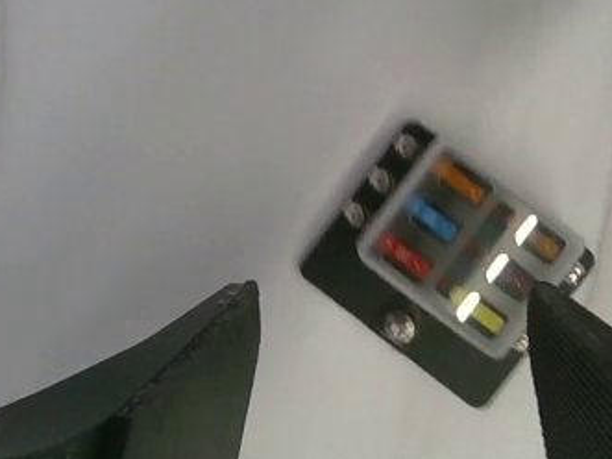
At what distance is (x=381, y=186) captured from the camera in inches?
10.07

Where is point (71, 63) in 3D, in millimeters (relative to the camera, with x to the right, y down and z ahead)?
(-88, -63, 283)

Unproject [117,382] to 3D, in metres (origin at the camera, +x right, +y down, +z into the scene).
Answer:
(-0.023, 0.019, 0.095)

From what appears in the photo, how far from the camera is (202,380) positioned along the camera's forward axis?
0.362 ft

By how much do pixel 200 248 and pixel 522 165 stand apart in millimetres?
122

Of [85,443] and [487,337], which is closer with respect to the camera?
[85,443]

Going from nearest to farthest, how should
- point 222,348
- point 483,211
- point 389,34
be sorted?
point 222,348 < point 483,211 < point 389,34

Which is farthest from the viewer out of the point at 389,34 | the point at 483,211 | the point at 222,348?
the point at 389,34

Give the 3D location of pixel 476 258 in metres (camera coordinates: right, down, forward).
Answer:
(0.059, 0.010, 0.244)

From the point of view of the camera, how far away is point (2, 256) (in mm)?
289

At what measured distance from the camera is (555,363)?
12.0cm

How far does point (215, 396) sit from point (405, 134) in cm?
16.1

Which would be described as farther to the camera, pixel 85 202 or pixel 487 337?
pixel 85 202

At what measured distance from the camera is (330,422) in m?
0.269

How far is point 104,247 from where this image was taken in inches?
11.10

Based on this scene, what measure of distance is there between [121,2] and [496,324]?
183 mm

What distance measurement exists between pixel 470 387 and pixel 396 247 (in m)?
0.059

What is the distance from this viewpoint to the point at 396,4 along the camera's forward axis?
0.262m

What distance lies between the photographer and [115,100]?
28.0 centimetres

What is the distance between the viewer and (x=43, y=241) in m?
0.286

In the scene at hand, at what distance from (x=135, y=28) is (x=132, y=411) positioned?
0.220m

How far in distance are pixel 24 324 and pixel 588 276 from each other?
211 millimetres

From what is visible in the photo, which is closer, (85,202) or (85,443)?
(85,443)
